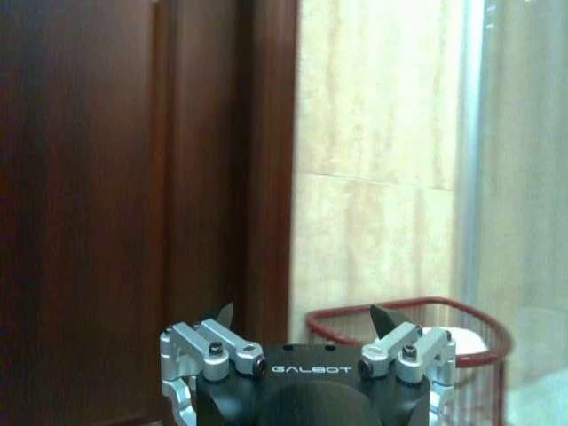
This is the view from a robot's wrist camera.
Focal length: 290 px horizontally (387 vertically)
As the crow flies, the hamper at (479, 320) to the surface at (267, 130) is 51.8 cm.
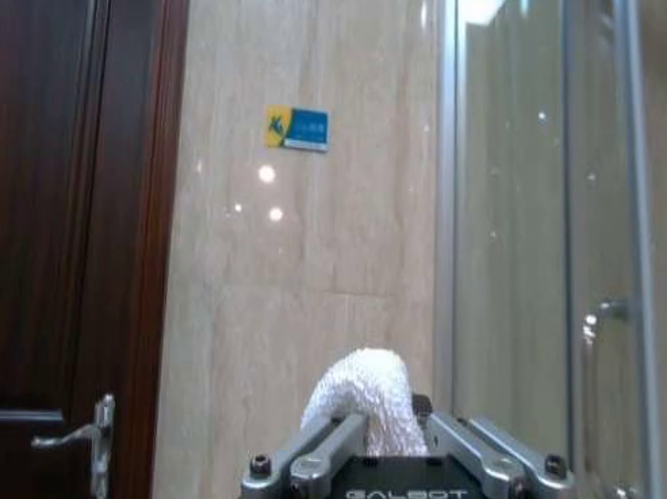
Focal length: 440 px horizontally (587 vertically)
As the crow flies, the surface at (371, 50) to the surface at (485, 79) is 23.9 cm.
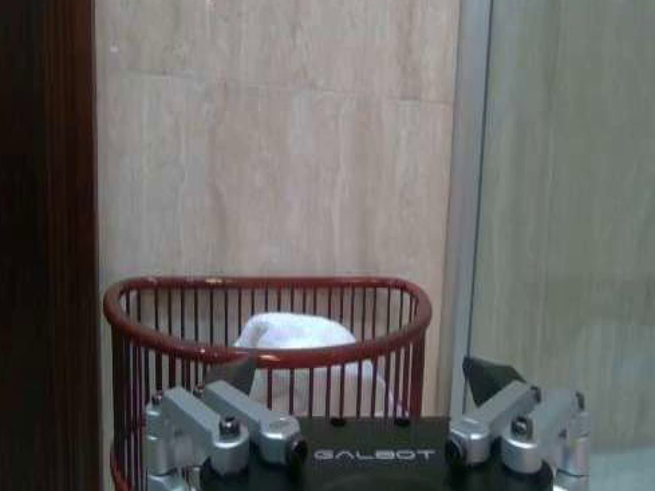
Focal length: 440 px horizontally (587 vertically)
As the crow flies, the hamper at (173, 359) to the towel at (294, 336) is 11.6 cm.
